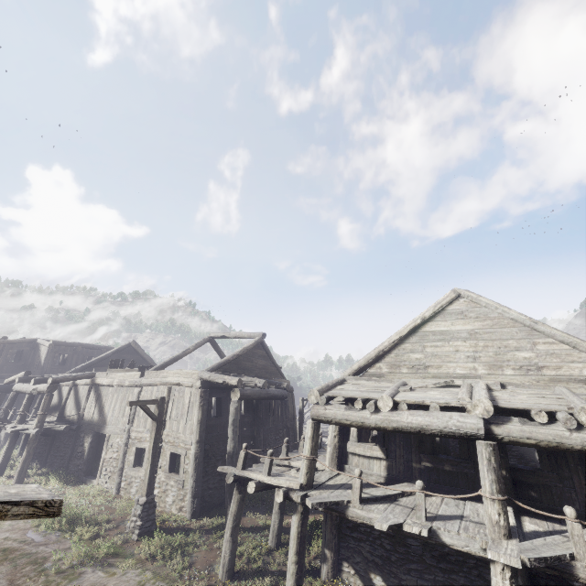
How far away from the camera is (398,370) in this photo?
411 inches

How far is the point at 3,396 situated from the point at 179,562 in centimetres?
1943

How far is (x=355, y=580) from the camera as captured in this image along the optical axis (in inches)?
344

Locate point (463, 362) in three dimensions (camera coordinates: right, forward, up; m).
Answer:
(5.49, 9.41, -2.22)

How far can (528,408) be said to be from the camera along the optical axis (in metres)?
6.62

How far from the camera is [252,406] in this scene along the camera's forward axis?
57.2 feet

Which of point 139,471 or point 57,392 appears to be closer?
point 139,471

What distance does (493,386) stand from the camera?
334 inches

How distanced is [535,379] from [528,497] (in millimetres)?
3027

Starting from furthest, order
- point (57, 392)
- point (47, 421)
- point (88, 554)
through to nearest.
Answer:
1. point (57, 392)
2. point (47, 421)
3. point (88, 554)

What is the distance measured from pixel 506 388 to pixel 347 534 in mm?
6609

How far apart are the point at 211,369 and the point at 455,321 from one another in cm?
1141

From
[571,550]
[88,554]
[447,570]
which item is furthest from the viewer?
[88,554]

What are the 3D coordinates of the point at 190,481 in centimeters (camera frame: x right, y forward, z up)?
(-439, 1259, -808)

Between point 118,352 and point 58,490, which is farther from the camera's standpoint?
point 118,352

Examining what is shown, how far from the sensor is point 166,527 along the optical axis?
1139 centimetres

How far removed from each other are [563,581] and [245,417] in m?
13.2

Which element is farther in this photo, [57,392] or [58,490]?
[57,392]

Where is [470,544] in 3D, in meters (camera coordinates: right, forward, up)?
(3.61, 5.97, -5.12)

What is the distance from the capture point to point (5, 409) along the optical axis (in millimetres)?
18172

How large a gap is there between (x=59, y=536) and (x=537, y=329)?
1709 centimetres

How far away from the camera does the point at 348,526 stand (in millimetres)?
9258

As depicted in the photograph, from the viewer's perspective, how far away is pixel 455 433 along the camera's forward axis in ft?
22.5
